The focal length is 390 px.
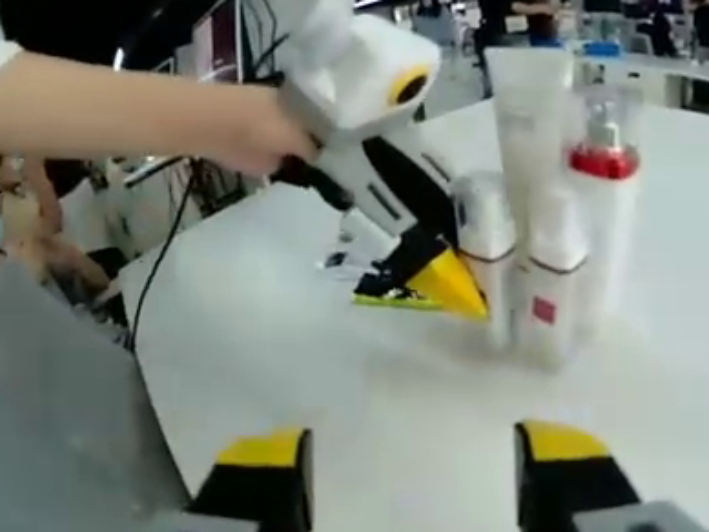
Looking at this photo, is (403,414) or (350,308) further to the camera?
(350,308)

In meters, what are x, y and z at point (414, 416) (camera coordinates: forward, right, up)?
(0.218, 0.034, -0.091)

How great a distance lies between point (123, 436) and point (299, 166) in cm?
24.5

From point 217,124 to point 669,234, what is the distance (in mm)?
408

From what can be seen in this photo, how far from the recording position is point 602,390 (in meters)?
0.187

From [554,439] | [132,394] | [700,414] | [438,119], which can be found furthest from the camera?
[438,119]

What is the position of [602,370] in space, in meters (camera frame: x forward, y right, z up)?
(0.199, 0.154, -0.069)

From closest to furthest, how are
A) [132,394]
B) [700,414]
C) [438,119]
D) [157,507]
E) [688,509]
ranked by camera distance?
[688,509]
[700,414]
[157,507]
[132,394]
[438,119]

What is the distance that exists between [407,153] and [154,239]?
75.07 inches

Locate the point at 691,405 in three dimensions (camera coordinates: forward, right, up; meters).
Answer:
(0.150, 0.196, -0.087)

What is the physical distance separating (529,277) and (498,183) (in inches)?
2.14

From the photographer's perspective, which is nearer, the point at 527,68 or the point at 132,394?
the point at 527,68

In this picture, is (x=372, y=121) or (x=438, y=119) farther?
(x=438, y=119)

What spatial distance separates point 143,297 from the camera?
0.439 m

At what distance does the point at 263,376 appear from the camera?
280 mm

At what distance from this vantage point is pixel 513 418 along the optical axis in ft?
0.642

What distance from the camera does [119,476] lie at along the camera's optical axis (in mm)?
205

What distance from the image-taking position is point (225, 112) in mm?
213

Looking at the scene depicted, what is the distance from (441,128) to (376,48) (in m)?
0.647

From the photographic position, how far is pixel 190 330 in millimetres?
355

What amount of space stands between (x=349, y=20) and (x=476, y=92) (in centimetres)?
282.5

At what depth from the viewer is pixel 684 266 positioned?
24.4cm

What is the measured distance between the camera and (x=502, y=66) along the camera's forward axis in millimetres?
199
